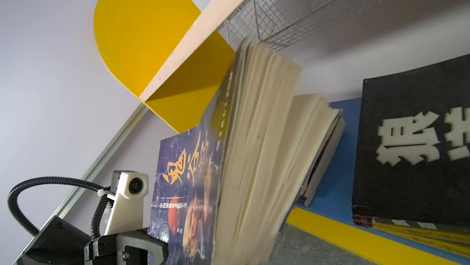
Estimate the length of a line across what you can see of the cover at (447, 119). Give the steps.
Physical size ≈ 15.6 cm
Edges: (447, 60), (447, 229)
Size in pixels = 229 - 60 = 169 px
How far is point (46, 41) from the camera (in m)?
0.632
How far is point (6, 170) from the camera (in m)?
0.602
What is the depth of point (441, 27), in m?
0.392
